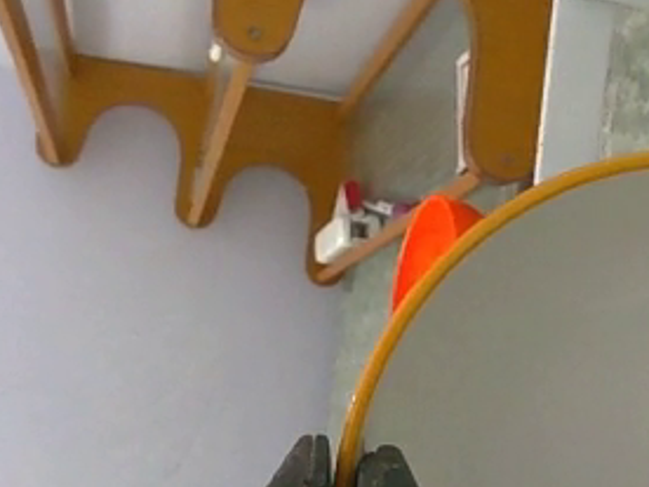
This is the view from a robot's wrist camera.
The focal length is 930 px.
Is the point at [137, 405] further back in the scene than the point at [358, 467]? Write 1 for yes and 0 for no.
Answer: 1
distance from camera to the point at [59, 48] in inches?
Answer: Looks like 32.8in.
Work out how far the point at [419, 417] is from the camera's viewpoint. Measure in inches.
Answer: 5.9in or so.
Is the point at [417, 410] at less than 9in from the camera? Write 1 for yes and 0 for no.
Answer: 1
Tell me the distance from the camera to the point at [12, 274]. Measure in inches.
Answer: It's about 36.5in away.
